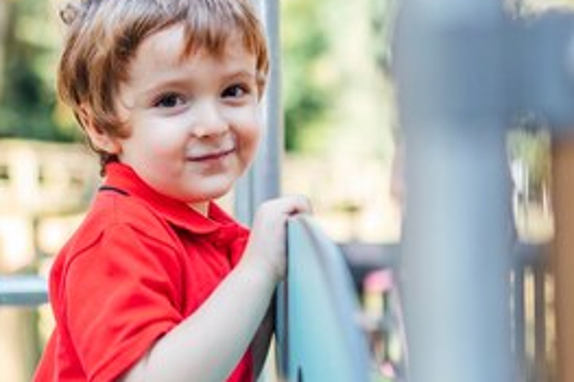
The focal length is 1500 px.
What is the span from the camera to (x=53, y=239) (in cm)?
855

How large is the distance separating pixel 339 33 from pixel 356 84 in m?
0.84

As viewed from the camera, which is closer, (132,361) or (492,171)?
(492,171)

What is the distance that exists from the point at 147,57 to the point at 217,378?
313 mm

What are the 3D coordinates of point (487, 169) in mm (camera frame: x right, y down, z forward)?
(70, -8, 534)

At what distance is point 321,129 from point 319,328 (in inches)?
632

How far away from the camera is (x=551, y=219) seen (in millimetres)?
592

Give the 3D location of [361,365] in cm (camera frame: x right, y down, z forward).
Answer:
(4, 11, 93)

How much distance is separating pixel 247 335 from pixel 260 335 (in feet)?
0.63

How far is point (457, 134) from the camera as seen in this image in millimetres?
532

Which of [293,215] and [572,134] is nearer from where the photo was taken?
[572,134]

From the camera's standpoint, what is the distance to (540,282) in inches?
23.3

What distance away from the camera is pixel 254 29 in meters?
1.41

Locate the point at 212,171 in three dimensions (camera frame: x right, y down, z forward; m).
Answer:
(-0.07, -0.02, 1.40)

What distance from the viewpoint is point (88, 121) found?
1.44m

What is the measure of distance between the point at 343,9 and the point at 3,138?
429 cm

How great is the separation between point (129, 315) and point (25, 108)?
16836mm

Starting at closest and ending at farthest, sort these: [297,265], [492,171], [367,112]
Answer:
1. [492,171]
2. [297,265]
3. [367,112]

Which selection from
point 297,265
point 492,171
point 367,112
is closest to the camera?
point 492,171

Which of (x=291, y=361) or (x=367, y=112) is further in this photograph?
(x=367, y=112)

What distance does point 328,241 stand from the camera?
3.70 ft

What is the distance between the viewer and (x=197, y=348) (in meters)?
1.20

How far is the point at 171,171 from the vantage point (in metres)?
1.39
